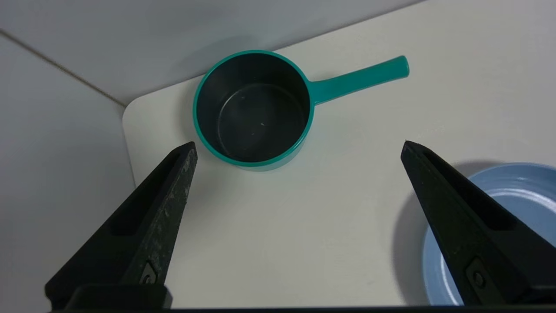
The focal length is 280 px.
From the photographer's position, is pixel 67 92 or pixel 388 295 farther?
pixel 388 295

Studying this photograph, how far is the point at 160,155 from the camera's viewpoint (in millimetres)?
331

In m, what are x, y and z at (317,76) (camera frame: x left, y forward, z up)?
(-0.049, 0.338, 0.098)

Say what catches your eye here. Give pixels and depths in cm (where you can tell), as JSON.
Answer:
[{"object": "blue plate", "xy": [512, 204]}, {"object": "small teal saucepan", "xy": [253, 108], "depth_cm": 33.4}]

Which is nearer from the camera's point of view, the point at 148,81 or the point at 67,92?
the point at 67,92

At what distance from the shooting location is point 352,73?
0.878 feet

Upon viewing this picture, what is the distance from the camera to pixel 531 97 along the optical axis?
0.313m

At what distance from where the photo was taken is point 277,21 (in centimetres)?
30.1

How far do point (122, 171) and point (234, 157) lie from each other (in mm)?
123

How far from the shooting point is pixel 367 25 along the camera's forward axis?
0.348 meters

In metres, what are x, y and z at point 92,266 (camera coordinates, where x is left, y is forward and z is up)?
(0.043, 0.065, -0.025)

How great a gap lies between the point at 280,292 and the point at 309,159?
0.145 meters

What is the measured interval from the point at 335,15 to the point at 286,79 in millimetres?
97

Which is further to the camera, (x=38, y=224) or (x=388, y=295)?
(x=388, y=295)

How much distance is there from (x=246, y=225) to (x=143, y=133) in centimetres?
16.8

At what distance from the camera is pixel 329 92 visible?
0.901 feet

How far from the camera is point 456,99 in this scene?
31.9cm

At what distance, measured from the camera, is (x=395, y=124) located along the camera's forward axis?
318 millimetres
